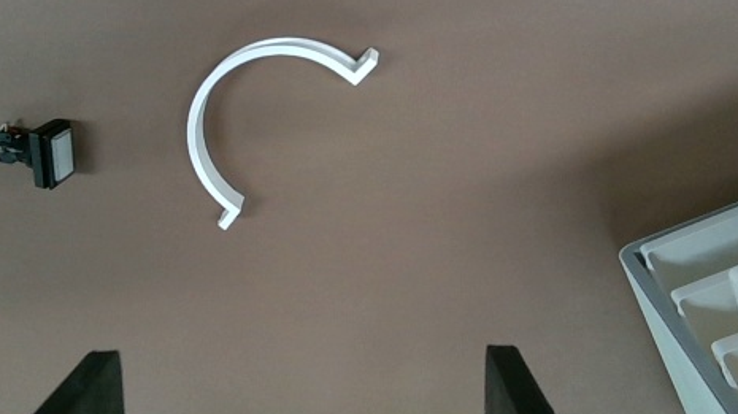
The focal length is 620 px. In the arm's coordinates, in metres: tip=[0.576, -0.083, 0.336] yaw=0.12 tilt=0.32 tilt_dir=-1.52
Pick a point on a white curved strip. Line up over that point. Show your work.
White curved strip: at (321, 53)
Where the gripper would land: (341, 31)
Error right in the image ≈ -0.016 m
Error up in the image ≈ -0.012 m
Image right, in the arm's axes = (cos(yaw), sin(yaw)) = (cos(0.12), sin(0.12)) = (0.993, 0.120)
Image up, in the arm's axes = (-sin(yaw), cos(yaw)) = (-0.120, 0.993)
Move = error right × image right + error up × image up = -0.016 × (0.993, 0.120) + (-0.012) × (-0.120, 0.993) = (-0.014, -0.014) m
New position = tip + move = (0.576, -0.083) + (-0.014, -0.014) = (0.562, -0.097) m
Length of the move = √((-0.014)² + (-0.014)²) = 0.01980 m
Already lined up (within 0.02 m)? 0.01980 < 0.02, so yes
